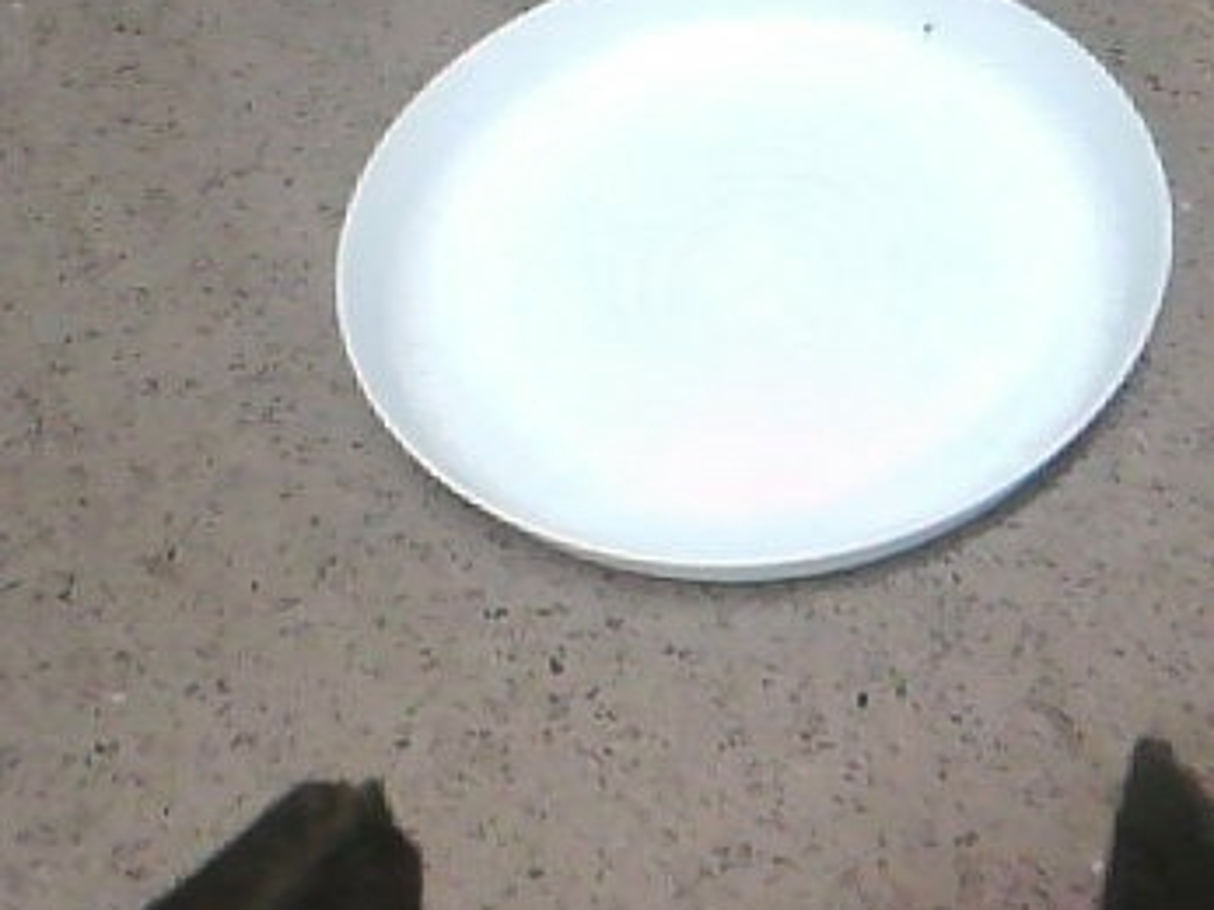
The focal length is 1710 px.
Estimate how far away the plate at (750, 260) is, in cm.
37.0
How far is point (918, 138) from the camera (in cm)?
40.9
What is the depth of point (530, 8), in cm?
45.2
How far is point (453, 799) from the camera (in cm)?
32.6
